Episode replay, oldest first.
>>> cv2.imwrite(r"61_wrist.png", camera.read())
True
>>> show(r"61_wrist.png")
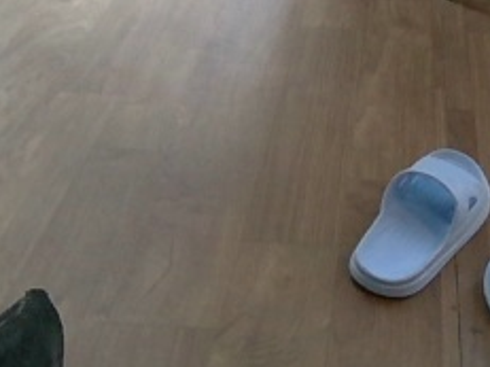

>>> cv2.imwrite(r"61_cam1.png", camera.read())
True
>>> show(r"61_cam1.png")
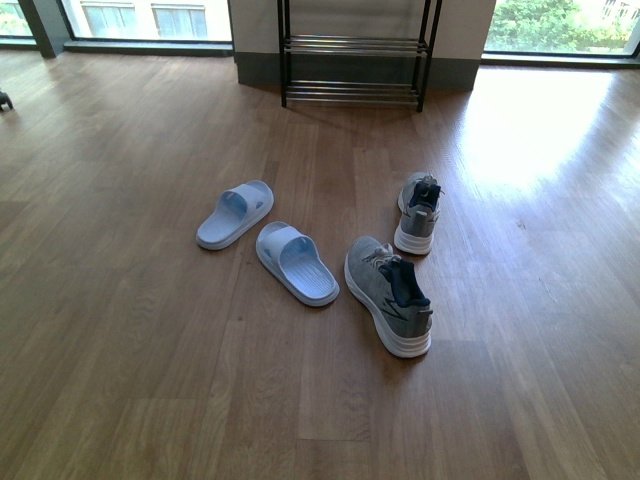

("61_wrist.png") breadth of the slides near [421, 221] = 9.9 cm
